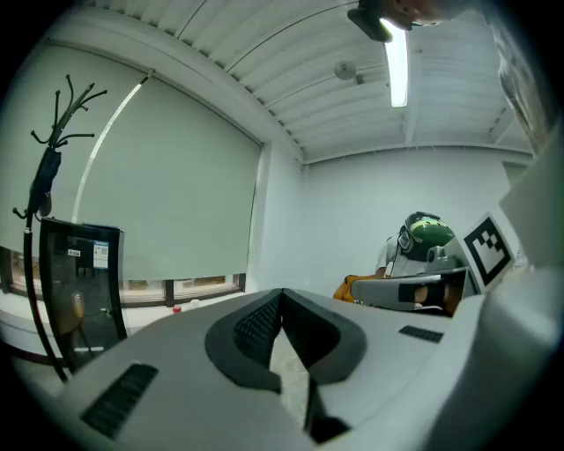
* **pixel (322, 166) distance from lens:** 8.1 feet
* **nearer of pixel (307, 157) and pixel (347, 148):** pixel (347, 148)
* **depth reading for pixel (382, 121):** 4.7 feet
